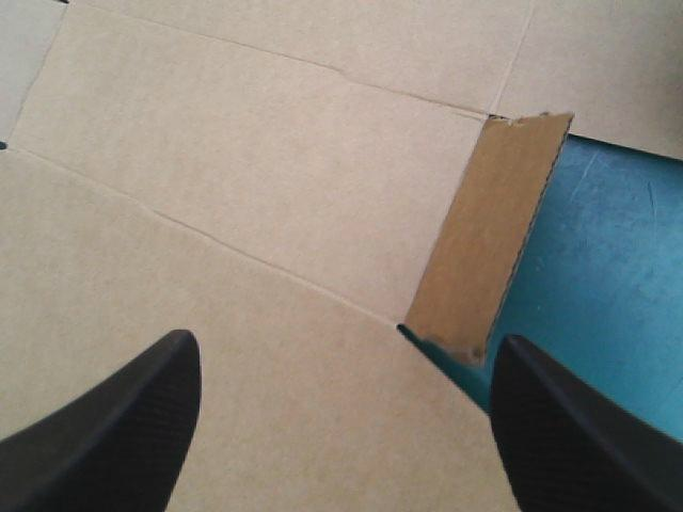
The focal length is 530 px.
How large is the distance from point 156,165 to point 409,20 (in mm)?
159

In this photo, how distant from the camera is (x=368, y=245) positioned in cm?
24.9

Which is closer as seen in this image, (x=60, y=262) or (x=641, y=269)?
(x=641, y=269)

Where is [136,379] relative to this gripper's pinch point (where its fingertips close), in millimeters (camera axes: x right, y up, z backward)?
(-37, 6, 28)

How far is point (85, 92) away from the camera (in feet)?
1.065

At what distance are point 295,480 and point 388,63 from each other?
205 mm

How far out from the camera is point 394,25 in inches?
9.93

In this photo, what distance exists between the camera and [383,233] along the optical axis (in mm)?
247

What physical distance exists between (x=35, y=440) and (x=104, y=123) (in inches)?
10.95

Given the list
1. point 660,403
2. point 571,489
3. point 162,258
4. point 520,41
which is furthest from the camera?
point 162,258

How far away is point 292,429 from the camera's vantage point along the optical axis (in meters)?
0.257

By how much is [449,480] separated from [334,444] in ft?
0.177

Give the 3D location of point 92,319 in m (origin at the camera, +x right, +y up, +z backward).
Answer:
(-0.145, -0.052, -0.310)

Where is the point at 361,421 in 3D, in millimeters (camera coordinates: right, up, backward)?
(10, -88, -244)

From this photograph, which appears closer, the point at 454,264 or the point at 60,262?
the point at 454,264

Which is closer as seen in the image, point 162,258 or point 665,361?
point 665,361

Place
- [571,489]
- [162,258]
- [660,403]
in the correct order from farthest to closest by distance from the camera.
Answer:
[162,258] → [660,403] → [571,489]

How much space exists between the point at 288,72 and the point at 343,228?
0.087 metres

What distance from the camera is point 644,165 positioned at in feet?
0.684

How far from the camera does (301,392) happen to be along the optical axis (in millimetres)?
256

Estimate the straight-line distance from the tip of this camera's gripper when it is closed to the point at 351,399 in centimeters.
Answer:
13.2

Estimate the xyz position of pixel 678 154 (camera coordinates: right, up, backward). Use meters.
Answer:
(0.130, 0.030, -0.205)

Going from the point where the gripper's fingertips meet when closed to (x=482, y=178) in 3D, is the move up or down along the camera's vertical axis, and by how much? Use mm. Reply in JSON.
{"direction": "up", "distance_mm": 55}

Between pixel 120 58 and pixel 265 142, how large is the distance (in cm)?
11.6

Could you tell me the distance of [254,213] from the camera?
0.898ft

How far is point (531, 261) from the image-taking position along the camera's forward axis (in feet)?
0.726

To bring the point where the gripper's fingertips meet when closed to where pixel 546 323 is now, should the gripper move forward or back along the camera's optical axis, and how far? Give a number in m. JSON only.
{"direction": "forward", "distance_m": 0.095}
